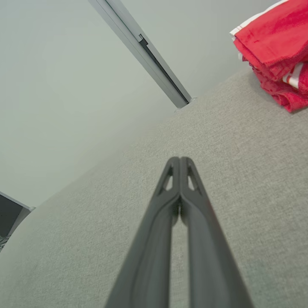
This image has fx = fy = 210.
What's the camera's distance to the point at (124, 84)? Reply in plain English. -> It's about 70.8 cm away.
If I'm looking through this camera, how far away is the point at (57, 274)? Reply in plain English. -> 32.5 cm, roughly.
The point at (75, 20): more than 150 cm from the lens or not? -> No.
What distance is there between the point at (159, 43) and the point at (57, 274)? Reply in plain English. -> It comes to 60.3 cm.
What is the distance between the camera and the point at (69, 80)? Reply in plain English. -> About 72.2 cm from the camera.
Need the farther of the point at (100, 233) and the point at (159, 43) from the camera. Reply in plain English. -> Probably the point at (159, 43).
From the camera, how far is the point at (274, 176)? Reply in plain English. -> I'd say 18.2 cm.
